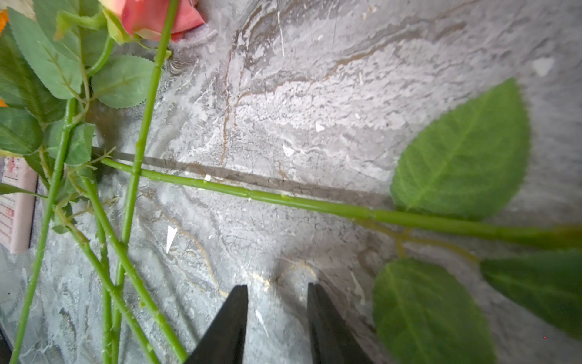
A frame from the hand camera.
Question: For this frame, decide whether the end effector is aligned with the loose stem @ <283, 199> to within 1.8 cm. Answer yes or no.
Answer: no

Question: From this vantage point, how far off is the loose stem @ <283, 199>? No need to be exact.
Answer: 10 cm

